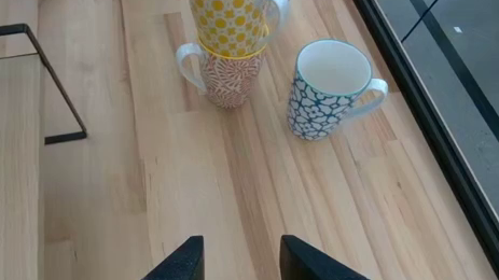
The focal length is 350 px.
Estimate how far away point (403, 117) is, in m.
0.500
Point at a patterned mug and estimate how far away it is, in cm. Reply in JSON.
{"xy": [331, 82], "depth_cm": 41.4}
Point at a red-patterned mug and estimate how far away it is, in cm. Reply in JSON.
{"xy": [229, 72], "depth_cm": 42.1}
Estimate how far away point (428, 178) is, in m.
0.461
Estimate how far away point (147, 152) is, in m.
0.468
